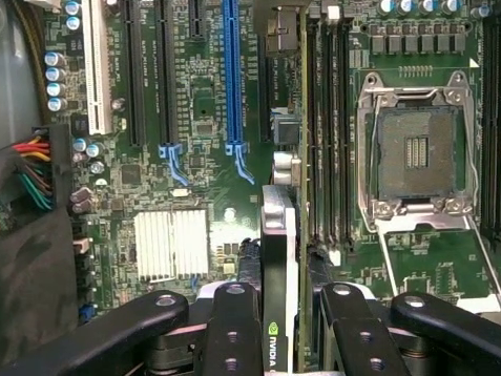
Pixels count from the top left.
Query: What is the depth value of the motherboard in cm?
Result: 27 centimetres
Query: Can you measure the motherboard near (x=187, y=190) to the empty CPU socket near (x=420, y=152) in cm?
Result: 15 centimetres
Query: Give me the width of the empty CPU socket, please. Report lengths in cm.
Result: 8 centimetres
